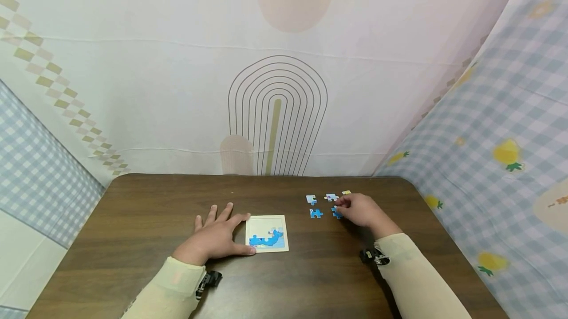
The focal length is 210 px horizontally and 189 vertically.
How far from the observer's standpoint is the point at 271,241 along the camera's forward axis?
0.552m

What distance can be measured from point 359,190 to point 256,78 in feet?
1.711

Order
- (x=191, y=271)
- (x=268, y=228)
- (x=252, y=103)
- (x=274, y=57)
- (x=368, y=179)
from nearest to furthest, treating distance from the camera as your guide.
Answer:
(x=191, y=271) < (x=274, y=57) < (x=252, y=103) < (x=268, y=228) < (x=368, y=179)

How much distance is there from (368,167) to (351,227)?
0.858ft

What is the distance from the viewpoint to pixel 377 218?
0.496 m

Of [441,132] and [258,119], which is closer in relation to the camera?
[258,119]

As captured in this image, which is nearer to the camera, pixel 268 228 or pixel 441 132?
pixel 268 228

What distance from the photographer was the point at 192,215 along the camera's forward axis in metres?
0.575

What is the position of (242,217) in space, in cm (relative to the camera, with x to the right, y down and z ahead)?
(-10.6, 16.8, 55.7)

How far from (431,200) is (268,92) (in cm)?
67.8

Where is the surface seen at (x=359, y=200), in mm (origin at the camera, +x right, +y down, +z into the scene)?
(202, 118, 550)

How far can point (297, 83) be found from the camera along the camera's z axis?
1.575 ft

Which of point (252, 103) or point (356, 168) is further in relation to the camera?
point (356, 168)

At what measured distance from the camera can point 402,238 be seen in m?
0.452

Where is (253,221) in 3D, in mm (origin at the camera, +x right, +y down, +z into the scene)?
(-80, 189, 587)

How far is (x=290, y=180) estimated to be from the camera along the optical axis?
72.7cm

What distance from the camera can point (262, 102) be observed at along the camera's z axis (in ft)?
1.685

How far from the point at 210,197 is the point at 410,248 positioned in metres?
0.525

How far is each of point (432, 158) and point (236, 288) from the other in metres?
0.728

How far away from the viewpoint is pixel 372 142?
25.49 inches

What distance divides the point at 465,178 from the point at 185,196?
0.811m

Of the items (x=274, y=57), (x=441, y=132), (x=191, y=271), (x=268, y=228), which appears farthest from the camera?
(x=441, y=132)

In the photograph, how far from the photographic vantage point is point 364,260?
538 mm
